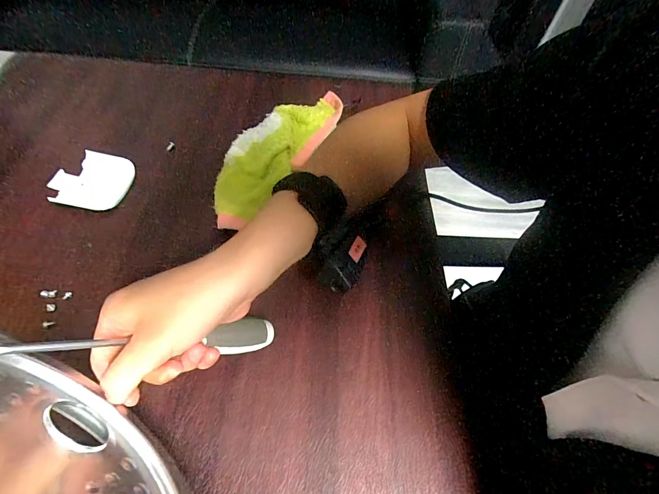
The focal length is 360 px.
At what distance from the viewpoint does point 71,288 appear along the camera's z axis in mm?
334

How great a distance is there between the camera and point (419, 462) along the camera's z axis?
0.873 feet

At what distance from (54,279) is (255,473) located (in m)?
0.26

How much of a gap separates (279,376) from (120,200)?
0.852 ft

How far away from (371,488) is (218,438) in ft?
0.38

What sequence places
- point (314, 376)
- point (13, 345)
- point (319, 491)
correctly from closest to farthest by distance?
point (13, 345)
point (319, 491)
point (314, 376)

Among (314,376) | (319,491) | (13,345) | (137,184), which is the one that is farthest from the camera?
(137,184)

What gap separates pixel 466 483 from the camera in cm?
26.3

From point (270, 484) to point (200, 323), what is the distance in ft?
0.42

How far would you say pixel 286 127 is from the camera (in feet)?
1.43

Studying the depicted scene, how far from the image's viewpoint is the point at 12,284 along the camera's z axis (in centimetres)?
32.8

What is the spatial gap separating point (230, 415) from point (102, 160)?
330 mm

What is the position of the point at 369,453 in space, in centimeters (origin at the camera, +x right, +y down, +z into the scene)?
(3.0, 15.4, 26.9)

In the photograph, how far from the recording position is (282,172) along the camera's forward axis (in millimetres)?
408

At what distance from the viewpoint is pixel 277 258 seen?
0.26 metres

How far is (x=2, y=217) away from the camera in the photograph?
14.18 inches

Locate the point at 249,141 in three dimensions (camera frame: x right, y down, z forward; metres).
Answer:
(-0.096, -0.126, 0.433)

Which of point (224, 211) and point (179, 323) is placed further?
point (224, 211)

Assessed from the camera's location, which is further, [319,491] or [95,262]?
[95,262]

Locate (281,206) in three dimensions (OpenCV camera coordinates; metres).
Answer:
(-0.036, -0.030, 0.271)

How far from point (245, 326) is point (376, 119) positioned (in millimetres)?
223

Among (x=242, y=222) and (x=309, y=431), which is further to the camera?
(x=242, y=222)

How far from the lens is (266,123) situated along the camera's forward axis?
43.3cm
